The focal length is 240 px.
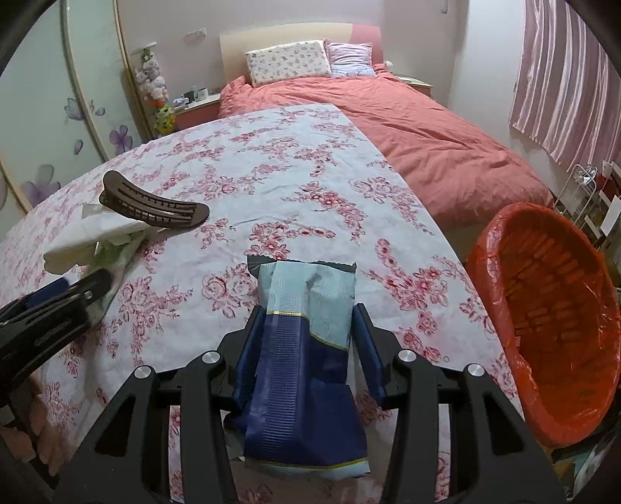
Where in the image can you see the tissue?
[89, 237]

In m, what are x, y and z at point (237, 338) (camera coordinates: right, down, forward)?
(-0.029, 0.034, 0.087)

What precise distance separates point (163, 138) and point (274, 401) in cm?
43.5

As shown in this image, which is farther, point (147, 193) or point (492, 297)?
point (147, 193)

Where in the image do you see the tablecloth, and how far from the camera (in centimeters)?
(291, 186), 20.1 centimeters

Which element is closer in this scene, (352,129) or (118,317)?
(118,317)

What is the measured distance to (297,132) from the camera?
27.7cm

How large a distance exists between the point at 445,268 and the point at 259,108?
1.29 metres

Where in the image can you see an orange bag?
(543,322)

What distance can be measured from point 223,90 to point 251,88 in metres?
0.25

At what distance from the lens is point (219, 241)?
0.17 metres

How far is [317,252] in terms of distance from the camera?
155mm

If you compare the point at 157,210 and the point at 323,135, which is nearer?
the point at 157,210

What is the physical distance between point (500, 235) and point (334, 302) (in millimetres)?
171

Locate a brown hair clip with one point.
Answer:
(155, 207)

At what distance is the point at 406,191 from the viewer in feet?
0.63

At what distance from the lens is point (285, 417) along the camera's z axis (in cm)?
6.1

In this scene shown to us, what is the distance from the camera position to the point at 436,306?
12.6 centimetres

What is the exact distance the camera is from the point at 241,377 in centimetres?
6.9

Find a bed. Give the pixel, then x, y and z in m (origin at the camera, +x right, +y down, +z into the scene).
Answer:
(407, 128), at (0.427, -0.544, 0.886)

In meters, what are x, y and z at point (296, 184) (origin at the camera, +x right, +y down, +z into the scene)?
(-0.012, -0.059, 0.202)

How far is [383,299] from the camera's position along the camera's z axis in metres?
0.13
